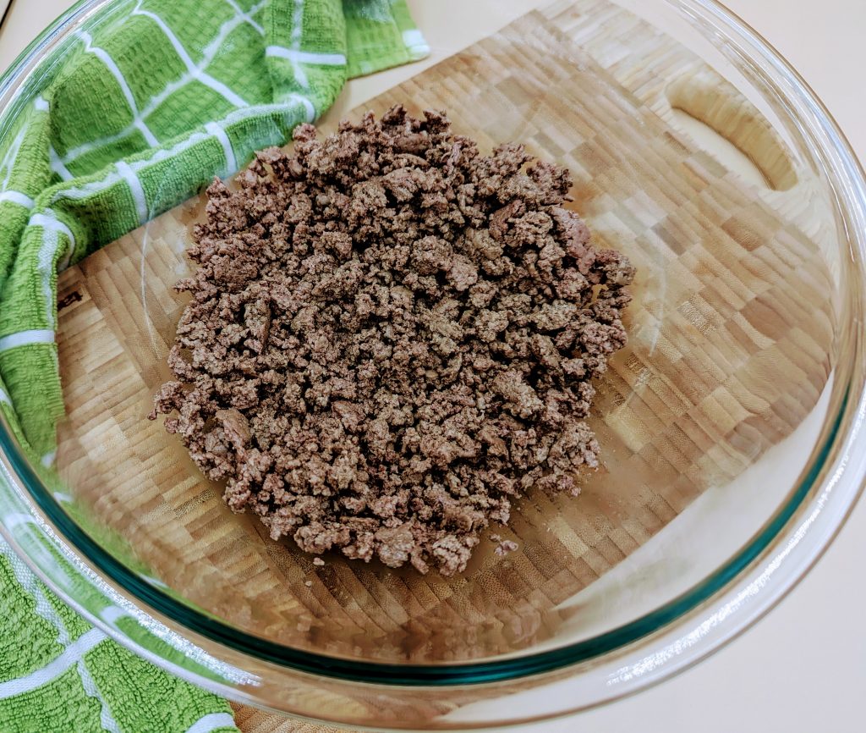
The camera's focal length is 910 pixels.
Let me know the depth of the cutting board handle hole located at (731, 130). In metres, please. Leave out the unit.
0.393
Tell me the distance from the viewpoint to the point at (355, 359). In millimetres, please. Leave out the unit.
360
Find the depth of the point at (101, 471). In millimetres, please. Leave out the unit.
359
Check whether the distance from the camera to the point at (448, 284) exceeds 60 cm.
no
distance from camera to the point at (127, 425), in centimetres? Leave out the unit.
37.0
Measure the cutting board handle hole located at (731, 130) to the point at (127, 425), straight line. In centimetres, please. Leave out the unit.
28.2
